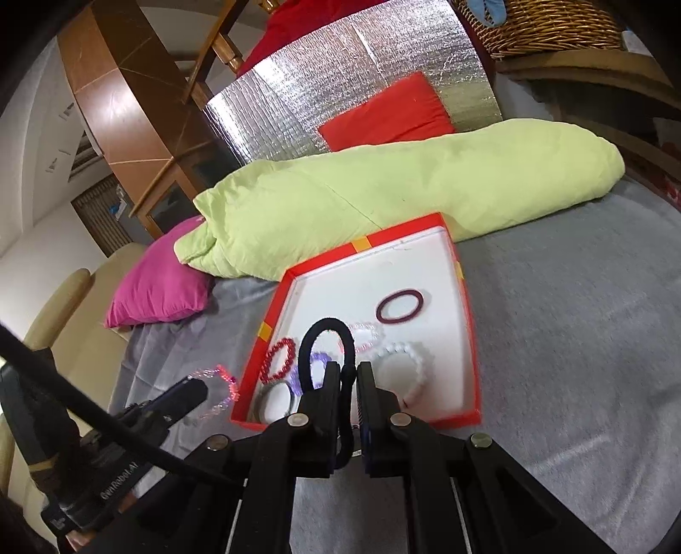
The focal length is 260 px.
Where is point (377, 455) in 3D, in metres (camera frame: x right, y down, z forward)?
(0.010, 0.048, 0.071)

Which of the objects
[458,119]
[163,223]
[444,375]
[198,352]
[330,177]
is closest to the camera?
[444,375]

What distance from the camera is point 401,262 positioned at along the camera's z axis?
0.332 meters

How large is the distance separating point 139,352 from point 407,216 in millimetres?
762

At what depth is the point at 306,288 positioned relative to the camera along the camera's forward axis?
415 mm

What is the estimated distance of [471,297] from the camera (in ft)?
0.825

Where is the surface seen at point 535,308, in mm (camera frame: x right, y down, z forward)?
(181, 7, 202)

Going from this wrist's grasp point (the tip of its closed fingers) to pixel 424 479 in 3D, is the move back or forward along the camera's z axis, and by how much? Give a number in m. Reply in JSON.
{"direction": "back", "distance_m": 0.075}

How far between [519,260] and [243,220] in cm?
42.5

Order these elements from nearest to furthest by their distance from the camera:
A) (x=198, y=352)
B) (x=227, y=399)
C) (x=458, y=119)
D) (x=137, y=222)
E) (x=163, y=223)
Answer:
1. (x=227, y=399)
2. (x=198, y=352)
3. (x=458, y=119)
4. (x=163, y=223)
5. (x=137, y=222)

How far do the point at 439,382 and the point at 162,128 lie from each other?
45.11 inches

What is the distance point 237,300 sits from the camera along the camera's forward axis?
566mm

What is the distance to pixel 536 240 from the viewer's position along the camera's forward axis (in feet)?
0.841

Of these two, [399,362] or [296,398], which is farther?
[296,398]

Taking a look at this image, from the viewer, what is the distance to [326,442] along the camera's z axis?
0.253 feet

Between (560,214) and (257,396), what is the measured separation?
480 millimetres

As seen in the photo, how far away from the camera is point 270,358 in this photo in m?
0.342

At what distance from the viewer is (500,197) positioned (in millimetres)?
273

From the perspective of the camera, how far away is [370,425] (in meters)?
0.082

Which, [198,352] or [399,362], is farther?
[198,352]

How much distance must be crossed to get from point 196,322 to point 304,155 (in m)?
0.701

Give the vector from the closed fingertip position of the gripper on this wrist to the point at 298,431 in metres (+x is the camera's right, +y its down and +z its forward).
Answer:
(-0.016, 0.006, -0.053)

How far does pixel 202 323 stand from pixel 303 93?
0.811m

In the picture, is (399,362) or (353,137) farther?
(353,137)

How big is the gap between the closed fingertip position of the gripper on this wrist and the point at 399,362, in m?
0.117

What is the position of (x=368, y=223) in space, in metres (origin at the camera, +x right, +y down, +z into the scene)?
(0.034, -0.111, 0.364)

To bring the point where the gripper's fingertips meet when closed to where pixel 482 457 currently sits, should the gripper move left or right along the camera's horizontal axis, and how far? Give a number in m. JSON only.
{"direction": "right", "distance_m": 0.041}
